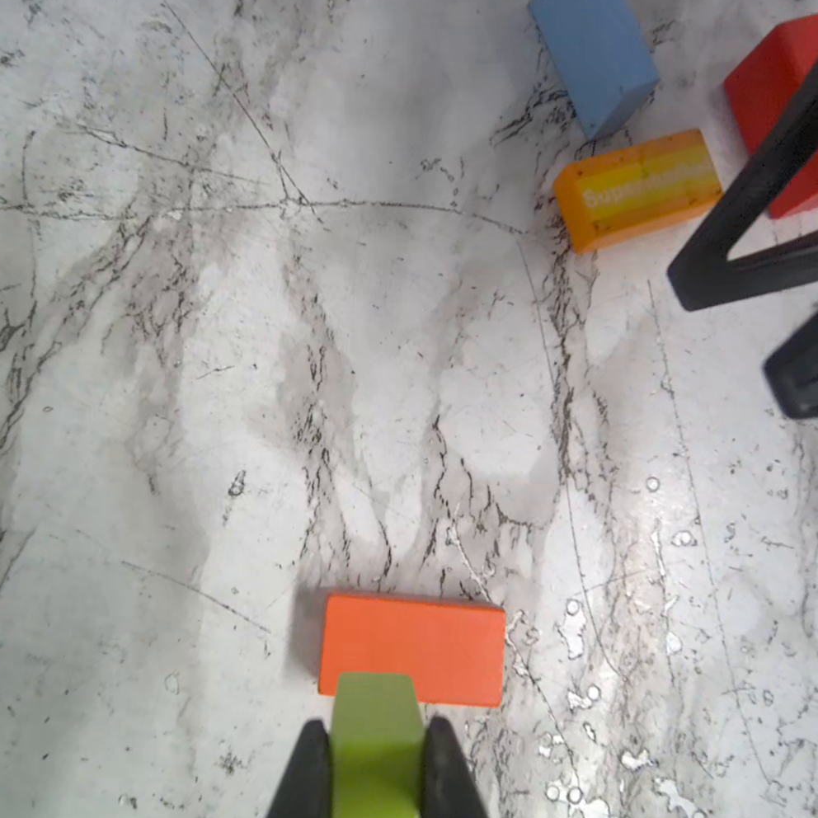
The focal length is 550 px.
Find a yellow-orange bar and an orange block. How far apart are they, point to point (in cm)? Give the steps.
Yellow-orange bar: at (638, 186), depth ≈ 20.6 cm
Orange block: at (411, 646), depth ≈ 17.8 cm
Gap in the image plane ≈ 17.3 cm
Depth gap = 20.6 - 17.8 = 2.8 cm
Straight-line distance = √(gap in the image plane² + depth gap²) = √(17.3² + 2.8²) = 17.5 cm
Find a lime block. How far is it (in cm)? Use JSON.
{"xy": [377, 794], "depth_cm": 8.2}
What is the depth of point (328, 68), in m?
0.212
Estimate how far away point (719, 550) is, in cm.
21.0
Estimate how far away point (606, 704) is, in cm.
19.8
